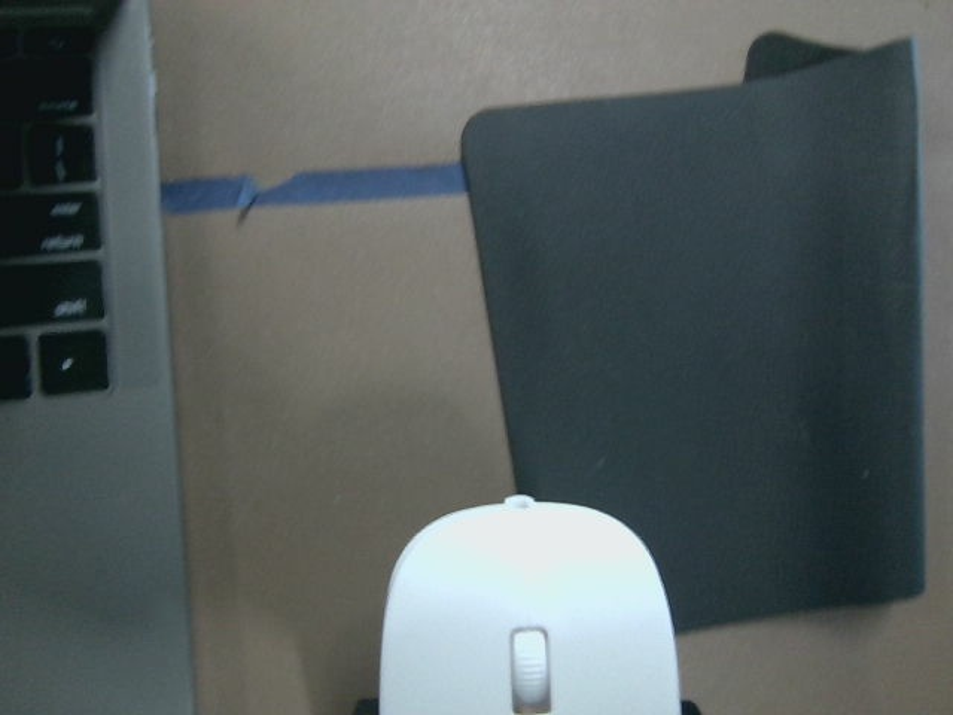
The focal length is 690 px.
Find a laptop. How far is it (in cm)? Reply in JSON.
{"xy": [94, 595], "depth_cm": 18.1}
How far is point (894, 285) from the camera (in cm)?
21.0
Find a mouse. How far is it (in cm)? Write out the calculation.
Pixel: (527, 607)
Opposite edges: (386, 604), (667, 604)
Size in the image = 667 − 386 = 281 px
True size ≈ 5.5 cm
Depth = focal length × true size ÷ size in the image = 690 × 5.5 ÷ 281 = 13.5 cm
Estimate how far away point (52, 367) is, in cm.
18.3
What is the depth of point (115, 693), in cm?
18.0
